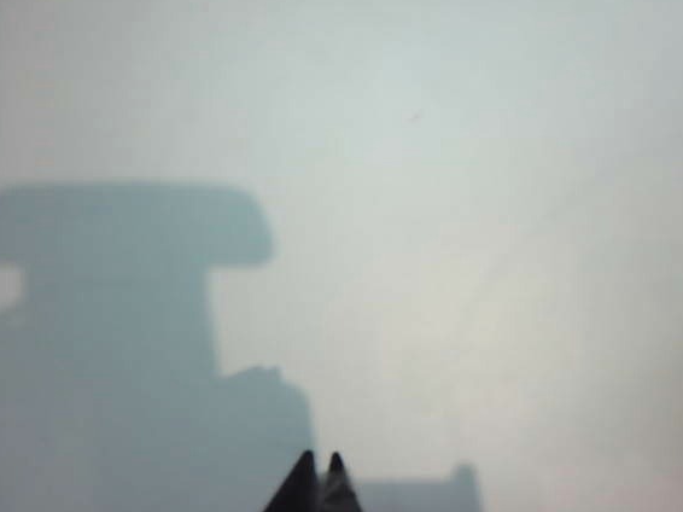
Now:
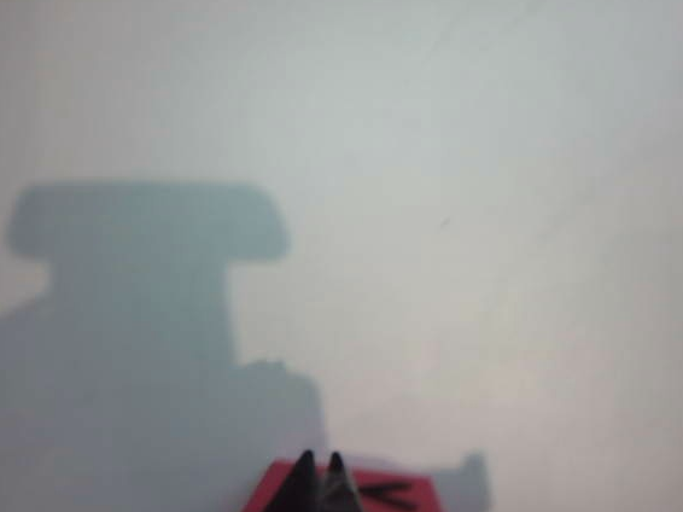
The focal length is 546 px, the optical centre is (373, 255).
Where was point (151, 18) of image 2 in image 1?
out of view
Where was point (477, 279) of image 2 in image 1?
[442, 171]
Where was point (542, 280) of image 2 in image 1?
[507, 173]
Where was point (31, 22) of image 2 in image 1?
out of view
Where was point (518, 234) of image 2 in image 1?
[484, 128]
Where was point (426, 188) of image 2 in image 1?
[393, 80]
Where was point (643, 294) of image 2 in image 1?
[606, 187]
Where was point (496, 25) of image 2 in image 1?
out of view
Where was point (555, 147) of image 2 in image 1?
[522, 42]
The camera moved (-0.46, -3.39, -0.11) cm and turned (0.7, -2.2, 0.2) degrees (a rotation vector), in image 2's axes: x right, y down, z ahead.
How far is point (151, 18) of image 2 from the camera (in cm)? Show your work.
Match in image 1: out of view, so can't triangulate
Estimated depth ≈ 19.1 cm
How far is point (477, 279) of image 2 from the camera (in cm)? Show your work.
Match in image 1: (442, 171)
Lens distortion: small
Corrected for the turn = (442, 171) rotated by (-0.7, 2.2, -0.2) degrees = (463, 177)
Shift in y = 177 − 279 = -102 px
Pixels from centre = 177 − 255 = -78 px
Depth = (focal length × move down − pixels from centre × move ahead) ÷ shift = (546 × (-3.39) − (-78) × (-0.11)) ÷ (-102) = (-1850.94 − 8.58) ÷ (-102) = -1859.52 ÷ (-102) = 18.2 cm
